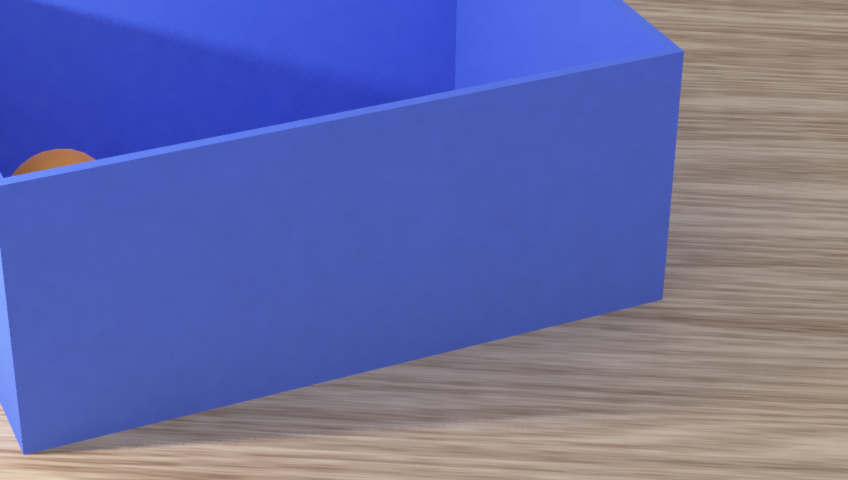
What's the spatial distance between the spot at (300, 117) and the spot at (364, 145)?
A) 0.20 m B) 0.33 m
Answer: B)
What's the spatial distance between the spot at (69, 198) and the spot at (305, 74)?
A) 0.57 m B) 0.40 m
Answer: B)
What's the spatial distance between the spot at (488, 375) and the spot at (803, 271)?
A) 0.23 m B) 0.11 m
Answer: A)
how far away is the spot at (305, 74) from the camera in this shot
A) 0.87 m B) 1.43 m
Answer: B)
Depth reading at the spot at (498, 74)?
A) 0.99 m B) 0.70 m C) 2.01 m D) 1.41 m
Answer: D)
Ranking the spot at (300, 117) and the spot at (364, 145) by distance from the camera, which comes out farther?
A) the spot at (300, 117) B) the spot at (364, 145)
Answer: A)
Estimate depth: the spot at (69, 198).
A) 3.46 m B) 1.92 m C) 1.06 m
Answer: C)
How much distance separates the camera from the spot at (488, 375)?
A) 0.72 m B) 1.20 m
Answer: B)
